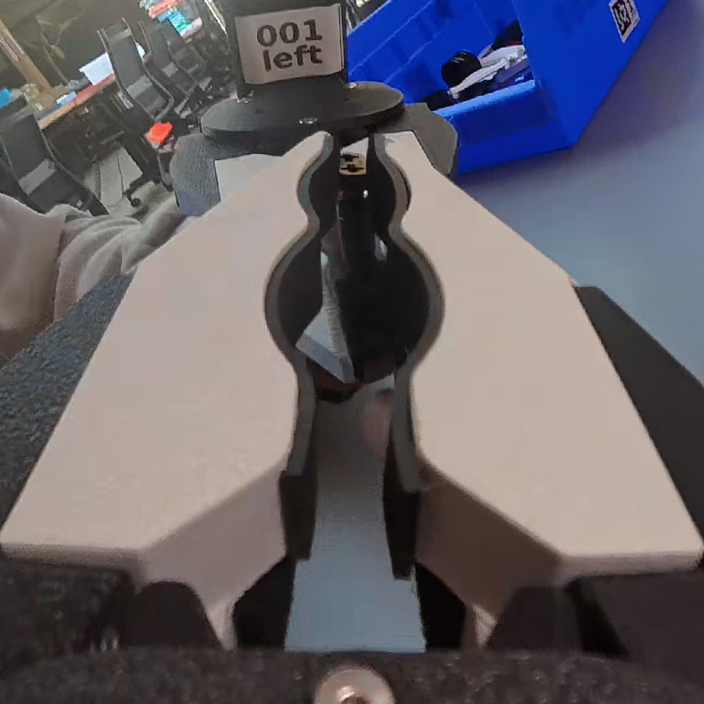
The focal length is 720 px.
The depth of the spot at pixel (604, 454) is 75 millimeters.
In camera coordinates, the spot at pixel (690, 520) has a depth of 70 millimeters.
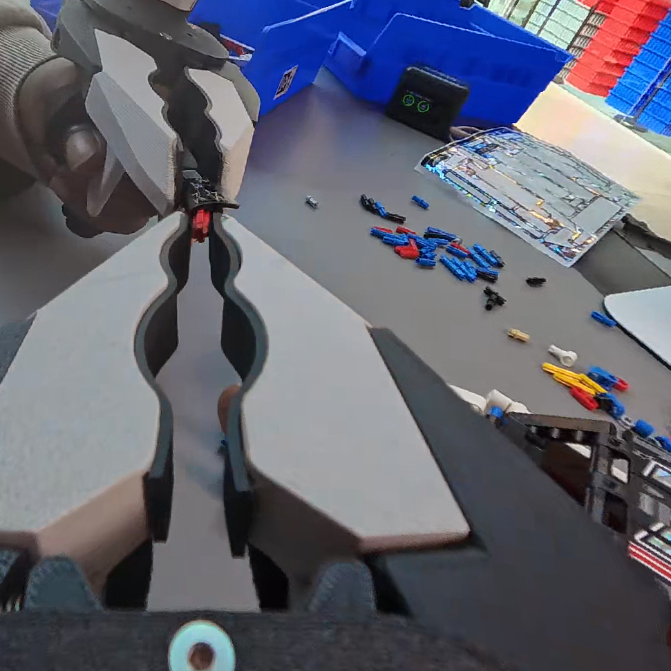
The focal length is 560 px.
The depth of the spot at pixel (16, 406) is 72 millimeters.
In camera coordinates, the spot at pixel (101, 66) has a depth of 176 millimeters.
